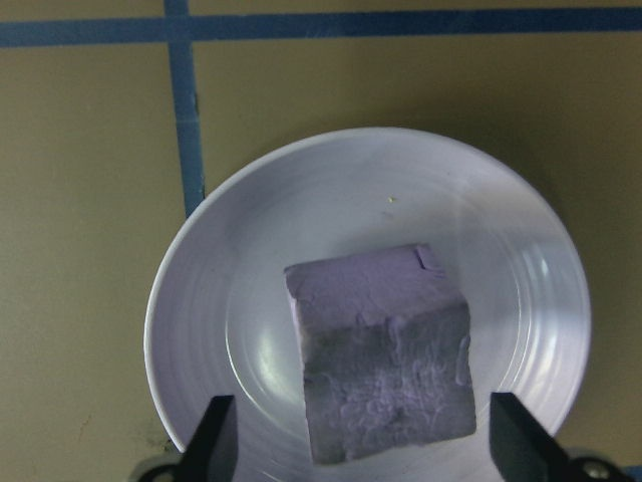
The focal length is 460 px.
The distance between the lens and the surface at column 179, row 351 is 20.9cm.
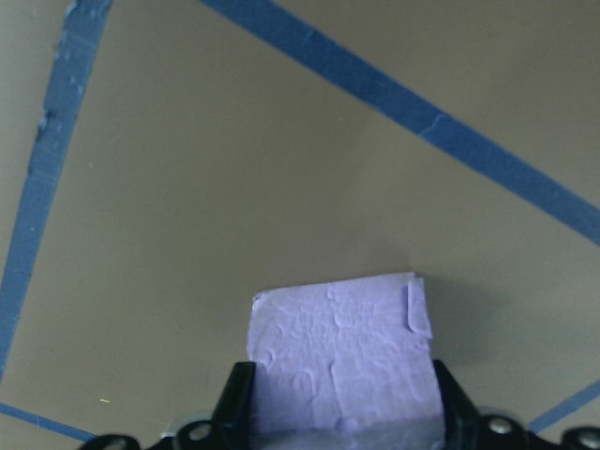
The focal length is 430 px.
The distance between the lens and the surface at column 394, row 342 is 13.4cm.
